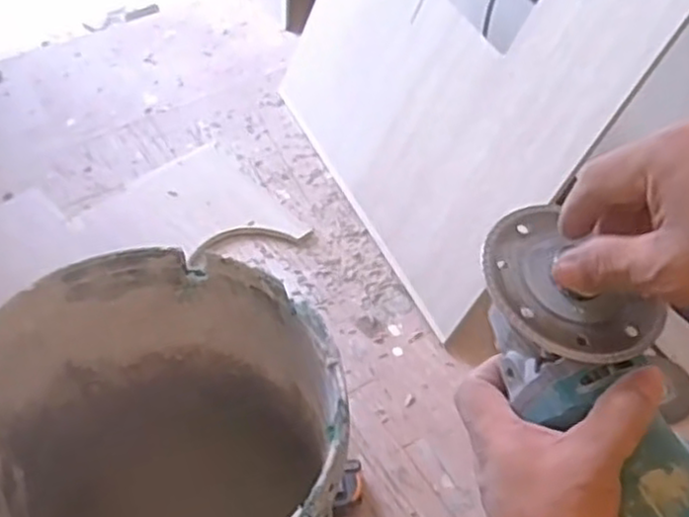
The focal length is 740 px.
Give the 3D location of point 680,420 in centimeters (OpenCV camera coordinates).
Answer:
(43.0, 20.7, 90.5)

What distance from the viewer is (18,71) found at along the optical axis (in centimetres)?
140.1

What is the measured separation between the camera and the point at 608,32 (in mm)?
813

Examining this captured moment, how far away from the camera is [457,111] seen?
0.98 m

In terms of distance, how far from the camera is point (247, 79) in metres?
1.40

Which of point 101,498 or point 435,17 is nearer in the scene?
point 101,498

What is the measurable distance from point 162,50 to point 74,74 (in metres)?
0.16

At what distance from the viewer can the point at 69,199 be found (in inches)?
46.13

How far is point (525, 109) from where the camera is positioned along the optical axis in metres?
0.89

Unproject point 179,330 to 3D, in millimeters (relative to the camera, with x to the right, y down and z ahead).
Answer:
(-159, 72, 719)

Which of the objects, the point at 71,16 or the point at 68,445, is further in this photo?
the point at 71,16

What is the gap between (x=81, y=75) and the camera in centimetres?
140.4

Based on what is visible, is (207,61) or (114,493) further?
(207,61)

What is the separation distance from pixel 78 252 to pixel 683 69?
0.83 meters

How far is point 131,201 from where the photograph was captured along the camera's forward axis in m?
1.17

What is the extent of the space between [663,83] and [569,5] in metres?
0.15

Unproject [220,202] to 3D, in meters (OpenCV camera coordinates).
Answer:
(-0.188, -0.081, 1.163)

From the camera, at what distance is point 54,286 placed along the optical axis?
2.079 feet

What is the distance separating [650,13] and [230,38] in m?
0.90

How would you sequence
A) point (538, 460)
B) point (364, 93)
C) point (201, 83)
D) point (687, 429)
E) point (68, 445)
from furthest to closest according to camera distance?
1. point (201, 83)
2. point (364, 93)
3. point (687, 429)
4. point (68, 445)
5. point (538, 460)

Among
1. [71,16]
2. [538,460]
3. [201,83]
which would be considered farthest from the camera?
[71,16]

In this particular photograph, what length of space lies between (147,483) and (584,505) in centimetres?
58.3

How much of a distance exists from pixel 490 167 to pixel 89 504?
1.974ft
